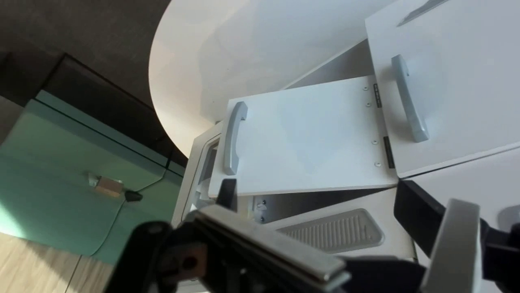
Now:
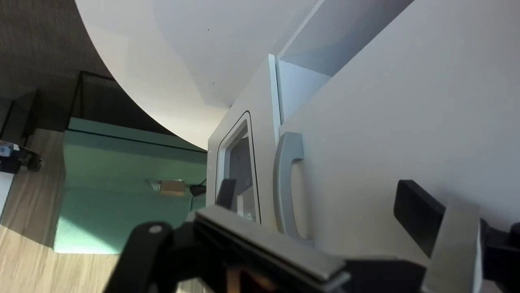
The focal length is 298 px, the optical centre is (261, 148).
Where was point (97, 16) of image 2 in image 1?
[164, 35]
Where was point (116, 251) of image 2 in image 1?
[23, 235]
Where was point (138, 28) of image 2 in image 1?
[185, 51]
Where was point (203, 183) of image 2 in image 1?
[141, 191]
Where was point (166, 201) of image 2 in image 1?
[95, 198]
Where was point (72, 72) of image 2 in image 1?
[56, 51]
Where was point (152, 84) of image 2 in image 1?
[170, 87]
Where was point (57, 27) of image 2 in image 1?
[64, 11]
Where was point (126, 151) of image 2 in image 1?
[82, 137]
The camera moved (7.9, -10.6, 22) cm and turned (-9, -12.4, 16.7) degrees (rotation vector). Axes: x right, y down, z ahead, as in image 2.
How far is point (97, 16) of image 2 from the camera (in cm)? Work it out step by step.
In image 1: (164, 35)
Lens distortion: small
Without the rotation = (164, 35) rotated by (9, 12.4, -16.7) degrees = (192, 11)
Disparity in x = 192 − 97 = 95 px
Pixels from centre = 192 − 261 = -69 px
Depth = (focal length × move right − pixels from centre × move ahead) / disparity = (298 × 7.9 − (-69) × 22) / 95 = (2354.2 − (-1518)) / 95 = 3872.2 / 95 = 40.8 cm
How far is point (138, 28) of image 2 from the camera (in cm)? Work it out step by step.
In image 1: (185, 51)
Lens distortion: small
Without the rotation = (185, 51) rotated by (9, 12.4, -16.7) degrees = (216, 20)
Disparity in x = 216 − 138 = 78 px
Pixels from centre = 216 − 261 = -45 px
Depth = (focal length × move right − pixels from centre × move ahead) / disparity = (298 × 7.9 − (-45) × 22) / 78 = (2354.2 − (-990)) / 78 = 3344.2 / 78 = 42.9 cm
